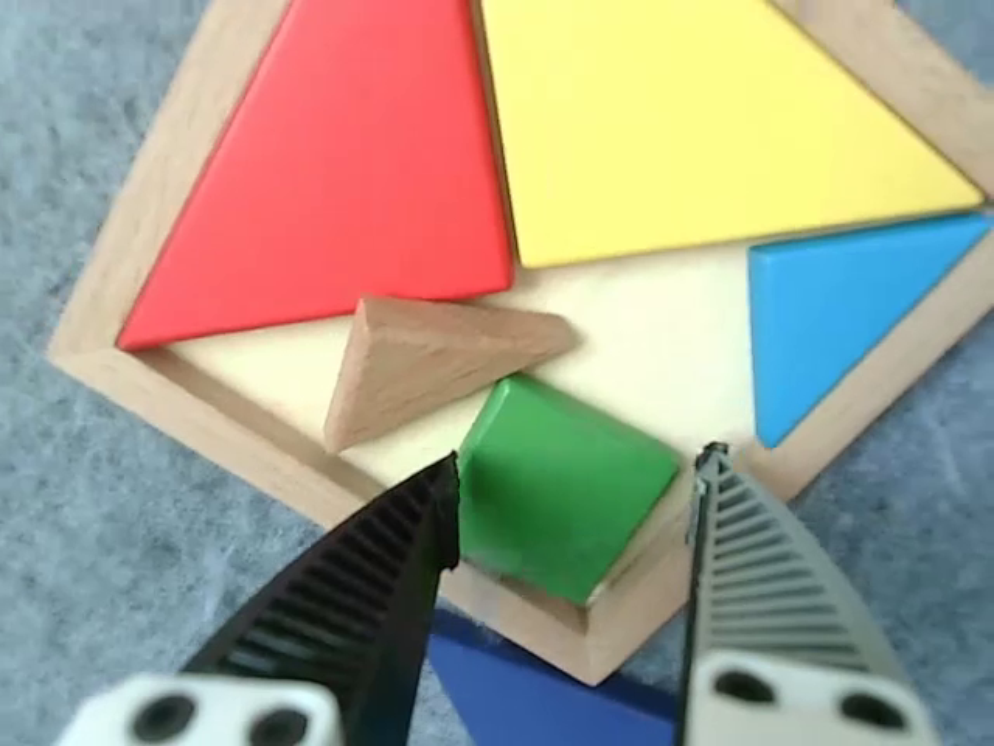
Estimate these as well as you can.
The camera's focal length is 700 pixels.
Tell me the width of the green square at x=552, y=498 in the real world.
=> about 0.036 metres
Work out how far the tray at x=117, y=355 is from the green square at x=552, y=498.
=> about 0.080 metres
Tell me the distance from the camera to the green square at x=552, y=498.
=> about 0.128 metres
